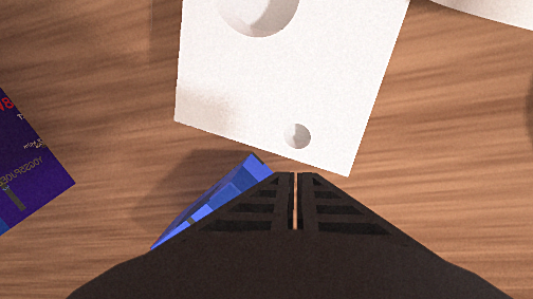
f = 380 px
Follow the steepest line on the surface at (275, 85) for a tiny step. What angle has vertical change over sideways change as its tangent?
0°

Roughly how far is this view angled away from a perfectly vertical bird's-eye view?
32°

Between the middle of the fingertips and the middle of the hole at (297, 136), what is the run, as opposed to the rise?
0.5 in

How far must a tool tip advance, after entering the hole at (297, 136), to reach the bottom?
0.3 in

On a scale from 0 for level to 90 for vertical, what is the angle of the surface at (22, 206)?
90°

